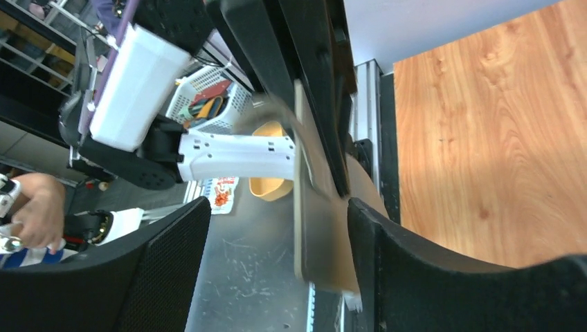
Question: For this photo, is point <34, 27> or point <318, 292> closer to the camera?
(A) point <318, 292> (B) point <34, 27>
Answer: (A) point <318, 292>

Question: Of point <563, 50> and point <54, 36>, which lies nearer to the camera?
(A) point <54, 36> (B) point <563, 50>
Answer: (B) point <563, 50>

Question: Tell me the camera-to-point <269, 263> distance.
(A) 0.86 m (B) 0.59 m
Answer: (B) 0.59 m

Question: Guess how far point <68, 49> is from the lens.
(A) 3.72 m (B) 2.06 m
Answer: (A) 3.72 m

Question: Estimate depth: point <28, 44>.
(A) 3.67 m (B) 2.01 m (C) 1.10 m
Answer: (A) 3.67 m

